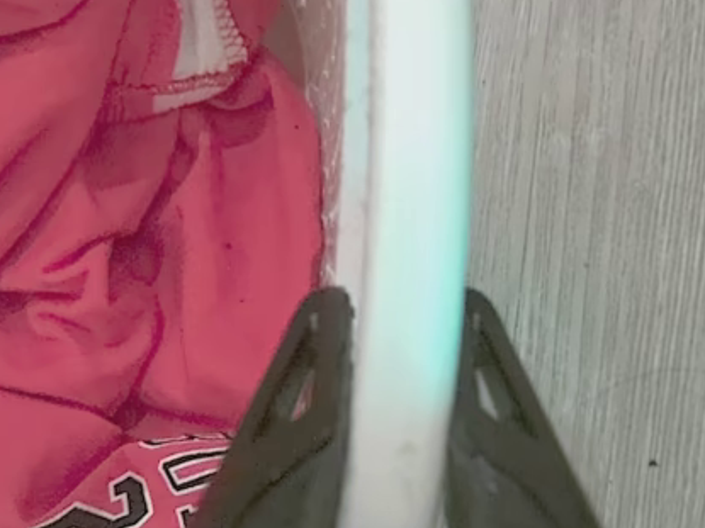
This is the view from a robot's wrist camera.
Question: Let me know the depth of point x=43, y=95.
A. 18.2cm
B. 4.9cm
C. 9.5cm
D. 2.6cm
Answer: A.

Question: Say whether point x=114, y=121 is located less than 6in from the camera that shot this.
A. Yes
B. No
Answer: B.

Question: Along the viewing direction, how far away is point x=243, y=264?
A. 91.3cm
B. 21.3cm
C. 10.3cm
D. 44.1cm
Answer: B.

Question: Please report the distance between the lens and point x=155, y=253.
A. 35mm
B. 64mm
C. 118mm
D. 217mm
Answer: D.

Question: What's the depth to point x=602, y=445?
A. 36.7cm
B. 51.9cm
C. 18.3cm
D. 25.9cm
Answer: D.

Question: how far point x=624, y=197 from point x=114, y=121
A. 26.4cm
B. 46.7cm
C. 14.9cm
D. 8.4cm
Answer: C.

